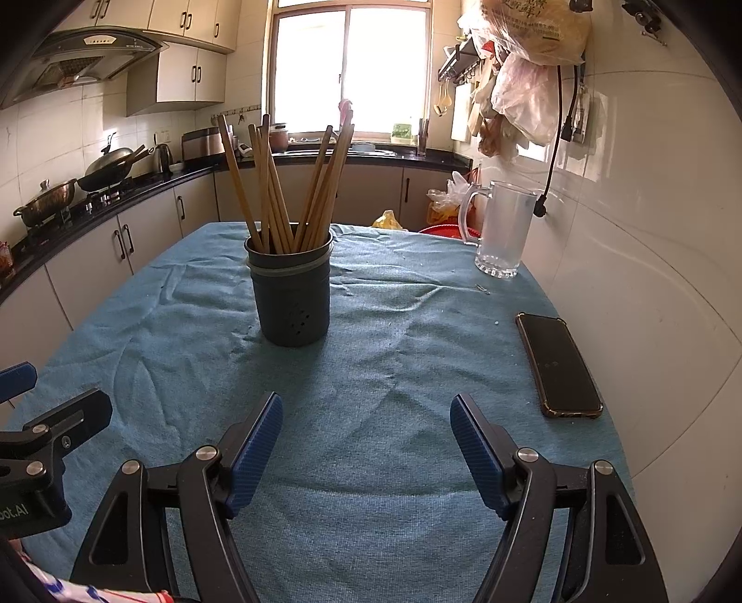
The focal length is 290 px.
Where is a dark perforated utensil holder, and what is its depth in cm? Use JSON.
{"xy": [292, 283], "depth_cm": 23.8}
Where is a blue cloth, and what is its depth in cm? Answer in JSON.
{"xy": [367, 505], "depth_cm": 16.1}
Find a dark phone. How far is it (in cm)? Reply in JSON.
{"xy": [568, 392], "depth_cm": 23.0}
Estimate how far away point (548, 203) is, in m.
0.541
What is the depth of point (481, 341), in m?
0.301
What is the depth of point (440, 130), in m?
1.473
